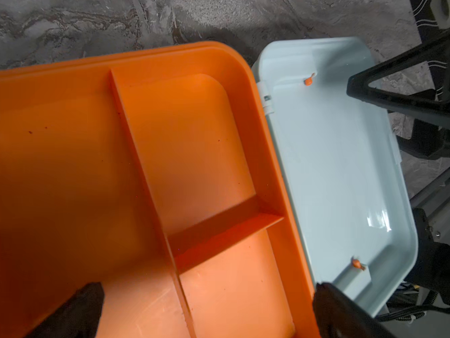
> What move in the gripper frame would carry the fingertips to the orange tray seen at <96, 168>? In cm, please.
You'd move 6.4 centimeters to the left, 3.2 centimeters up and 5.1 centimeters forward.
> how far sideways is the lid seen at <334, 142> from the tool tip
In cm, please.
11.5 centimeters to the right.
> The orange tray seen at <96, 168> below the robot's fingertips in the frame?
No.
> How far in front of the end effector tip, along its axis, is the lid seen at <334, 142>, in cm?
Something like 13.3 centimeters.
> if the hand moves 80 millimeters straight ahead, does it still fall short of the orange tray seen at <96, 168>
no
